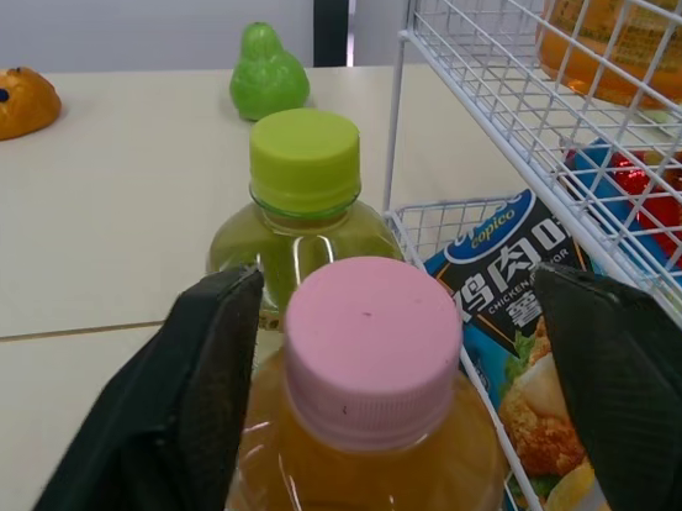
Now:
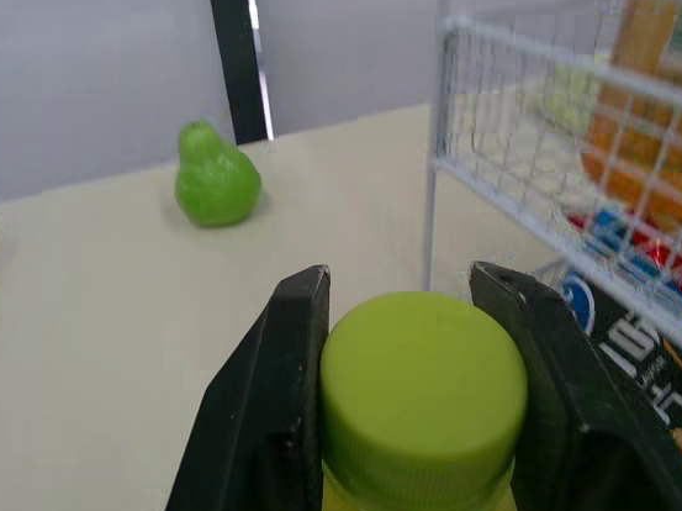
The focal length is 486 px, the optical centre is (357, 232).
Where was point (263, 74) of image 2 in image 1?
[350, 2]
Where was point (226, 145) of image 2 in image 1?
[285, 49]
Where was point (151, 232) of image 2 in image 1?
[202, 116]
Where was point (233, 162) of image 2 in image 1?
[285, 65]
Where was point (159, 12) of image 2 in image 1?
out of view
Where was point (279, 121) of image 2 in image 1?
[358, 53]
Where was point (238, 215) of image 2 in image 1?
hidden
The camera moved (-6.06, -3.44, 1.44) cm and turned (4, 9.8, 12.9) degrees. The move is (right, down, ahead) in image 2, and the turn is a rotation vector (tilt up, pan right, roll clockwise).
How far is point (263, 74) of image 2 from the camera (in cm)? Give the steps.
Match in image 1: (350, 2)
Lens distortion: small
With the camera's turn undone = (350, 2) rotated by (-4, -9.8, -12.9) degrees = (220, 53)
Shift in x = 220 - 263 = -43 px
Pixels from centre = 220 - 357 = -137 px
Depth = (focal length × move right - pixels from centre × move ahead) / shift = (486 × (-6.06) - (-137) × 1.44) / (-43) = (-2945.16 - (-197.28)) / (-43) = -2747.88 / (-43) = 63.9 cm
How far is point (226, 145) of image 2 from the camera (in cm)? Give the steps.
Match in image 1: (285, 49)
Lens distortion: small
With the camera's turn undone = (285, 49) rotated by (-4, -9.8, -12.9) degrees = (163, 109)
Shift in x = 163 - 226 = -63 px
Pixels from centre = 163 - 357 = -194 px
Depth = (focal length × move right - pixels from centre × move ahead) / shift = (486 × (-6.06) - (-194) × 1.44) / (-63) = (-2945.16 - (-279.36)) / (-63) = -2665.8 / (-63) = 42.3 cm
